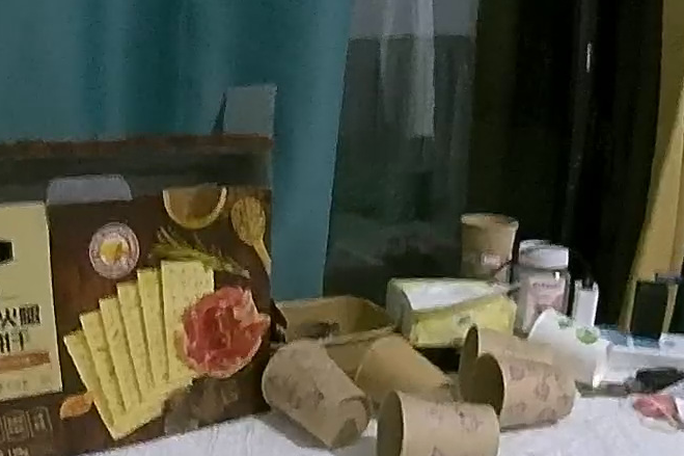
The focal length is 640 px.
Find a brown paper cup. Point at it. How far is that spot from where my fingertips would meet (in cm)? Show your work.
Where the fingertips would meet: pixel (376, 451), depth ~ 13.1 cm
Brown paper cup: pixel (422, 435), depth ~ 46.9 cm
Forward = object depth - fingertip depth = 46.9 - 13.1 = 33.8 cm
Right of the fingertips ~ 3.4 cm
Down from the fingertips ~ 7.8 cm
Straight-line distance = sqrt(forward**2 + right**2 + down**2) = sqrt(33.8**2 + 3.4**2 + 7.8**2) = 34.9 cm
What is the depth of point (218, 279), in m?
0.530
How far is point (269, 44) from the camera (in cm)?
59.1
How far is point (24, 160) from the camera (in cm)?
40.4
